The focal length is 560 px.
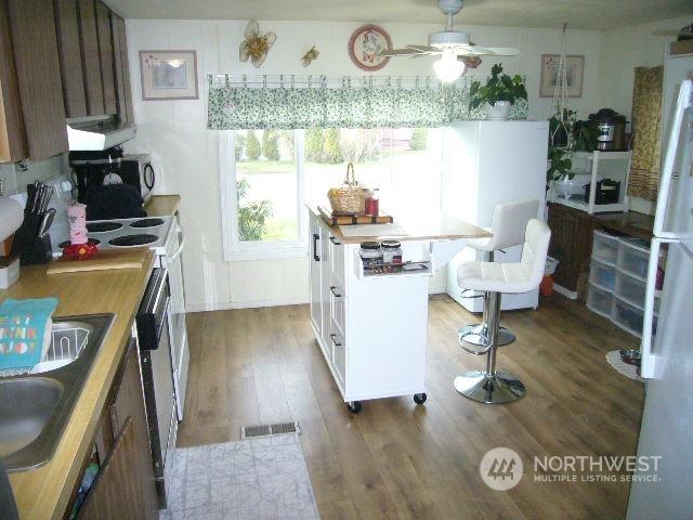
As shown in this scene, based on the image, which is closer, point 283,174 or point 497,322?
point 497,322

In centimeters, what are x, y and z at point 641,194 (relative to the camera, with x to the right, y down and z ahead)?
(232, -51, 436)

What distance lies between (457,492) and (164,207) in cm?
261

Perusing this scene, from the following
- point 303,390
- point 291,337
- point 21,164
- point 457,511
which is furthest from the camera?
point 291,337

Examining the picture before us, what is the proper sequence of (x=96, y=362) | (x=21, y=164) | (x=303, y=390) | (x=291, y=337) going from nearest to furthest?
(x=96, y=362), (x=21, y=164), (x=303, y=390), (x=291, y=337)

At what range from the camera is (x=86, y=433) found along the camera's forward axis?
1220 millimetres

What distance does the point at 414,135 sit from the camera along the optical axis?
4.84 metres

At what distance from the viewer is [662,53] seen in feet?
13.9

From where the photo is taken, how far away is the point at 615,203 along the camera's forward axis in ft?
15.1

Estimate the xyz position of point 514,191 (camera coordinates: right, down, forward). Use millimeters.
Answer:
(1329, -543, 4383)

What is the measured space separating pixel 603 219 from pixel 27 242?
3.91 m

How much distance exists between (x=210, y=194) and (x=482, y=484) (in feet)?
10.1

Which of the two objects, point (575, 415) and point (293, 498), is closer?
point (293, 498)

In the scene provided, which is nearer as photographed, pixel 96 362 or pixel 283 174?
pixel 96 362

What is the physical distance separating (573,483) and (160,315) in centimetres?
193

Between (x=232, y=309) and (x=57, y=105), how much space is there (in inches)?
110

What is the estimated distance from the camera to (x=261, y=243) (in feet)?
15.6

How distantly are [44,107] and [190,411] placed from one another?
1.77m

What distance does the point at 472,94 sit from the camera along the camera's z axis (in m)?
4.57

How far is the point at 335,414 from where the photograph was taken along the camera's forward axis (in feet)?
9.95

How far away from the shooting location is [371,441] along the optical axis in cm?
279

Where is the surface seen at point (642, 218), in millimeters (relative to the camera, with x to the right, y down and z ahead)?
(2316, -326, 4344)

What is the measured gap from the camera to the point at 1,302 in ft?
6.64
